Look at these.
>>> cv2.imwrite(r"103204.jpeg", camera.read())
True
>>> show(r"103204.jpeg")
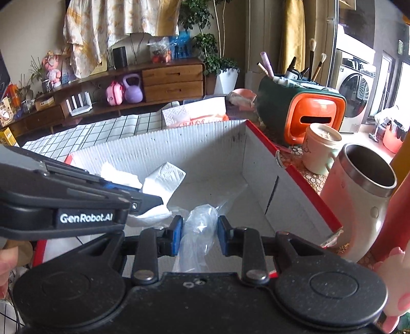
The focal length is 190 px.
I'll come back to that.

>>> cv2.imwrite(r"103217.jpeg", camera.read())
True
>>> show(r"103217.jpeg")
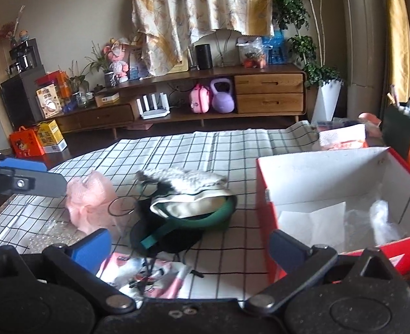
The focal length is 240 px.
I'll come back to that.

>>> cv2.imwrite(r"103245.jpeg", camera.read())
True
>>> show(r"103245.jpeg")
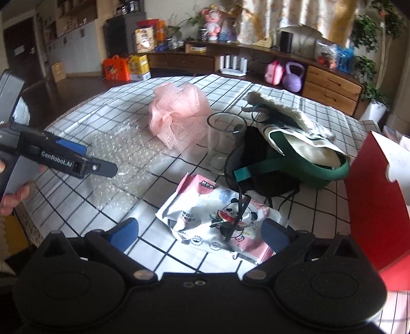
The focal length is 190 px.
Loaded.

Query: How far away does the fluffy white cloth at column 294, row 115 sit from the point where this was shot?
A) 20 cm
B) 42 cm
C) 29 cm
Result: A)
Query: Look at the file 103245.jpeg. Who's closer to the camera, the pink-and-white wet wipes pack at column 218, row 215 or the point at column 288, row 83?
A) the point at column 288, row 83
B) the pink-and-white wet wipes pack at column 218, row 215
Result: B)
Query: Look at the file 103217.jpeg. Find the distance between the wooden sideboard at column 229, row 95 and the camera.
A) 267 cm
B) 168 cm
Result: B)
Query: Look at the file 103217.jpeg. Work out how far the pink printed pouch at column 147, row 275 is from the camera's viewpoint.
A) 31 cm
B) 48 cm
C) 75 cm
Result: A)
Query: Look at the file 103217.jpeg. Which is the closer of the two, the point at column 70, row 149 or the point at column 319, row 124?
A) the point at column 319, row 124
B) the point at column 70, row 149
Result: A)
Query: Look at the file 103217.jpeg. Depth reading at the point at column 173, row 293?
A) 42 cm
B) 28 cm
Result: B)
